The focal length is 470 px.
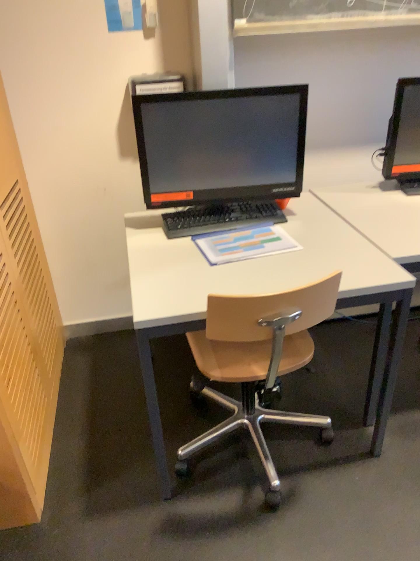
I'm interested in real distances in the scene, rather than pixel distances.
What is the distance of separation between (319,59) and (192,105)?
785 mm

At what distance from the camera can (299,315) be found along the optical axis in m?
1.23

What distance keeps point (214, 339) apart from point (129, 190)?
1103mm

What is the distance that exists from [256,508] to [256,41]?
1.77 m

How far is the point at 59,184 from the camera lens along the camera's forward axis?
6.74 ft

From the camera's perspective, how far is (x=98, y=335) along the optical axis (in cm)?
241

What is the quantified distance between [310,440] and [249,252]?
0.77 m

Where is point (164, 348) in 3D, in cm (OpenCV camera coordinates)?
(-22, 36, 228)

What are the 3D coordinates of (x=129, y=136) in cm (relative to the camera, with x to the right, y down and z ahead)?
(-35, -60, 202)

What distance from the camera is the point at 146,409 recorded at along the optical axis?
138cm

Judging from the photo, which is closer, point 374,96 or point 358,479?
point 358,479

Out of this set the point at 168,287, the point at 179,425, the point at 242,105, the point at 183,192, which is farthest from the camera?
the point at 179,425

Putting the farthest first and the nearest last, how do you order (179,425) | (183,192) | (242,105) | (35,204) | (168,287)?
1. (35,204)
2. (179,425)
3. (183,192)
4. (242,105)
5. (168,287)

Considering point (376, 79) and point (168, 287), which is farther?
point (376, 79)

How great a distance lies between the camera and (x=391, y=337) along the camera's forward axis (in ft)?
4.88

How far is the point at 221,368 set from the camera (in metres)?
1.44

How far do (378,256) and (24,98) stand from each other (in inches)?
58.2

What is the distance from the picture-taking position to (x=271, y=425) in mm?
1821

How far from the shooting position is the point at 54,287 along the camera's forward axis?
2252mm

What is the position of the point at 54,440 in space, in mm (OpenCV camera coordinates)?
(-595, 639, 1794)

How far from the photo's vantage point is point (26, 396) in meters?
1.54

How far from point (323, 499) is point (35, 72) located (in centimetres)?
188

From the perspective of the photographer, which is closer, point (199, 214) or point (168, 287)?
point (168, 287)
